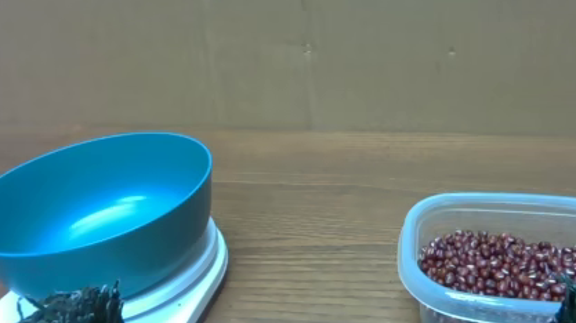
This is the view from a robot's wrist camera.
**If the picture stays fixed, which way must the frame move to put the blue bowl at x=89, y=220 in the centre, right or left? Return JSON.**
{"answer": "left"}

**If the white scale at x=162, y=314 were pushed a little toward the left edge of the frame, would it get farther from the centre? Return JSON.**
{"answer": "yes"}

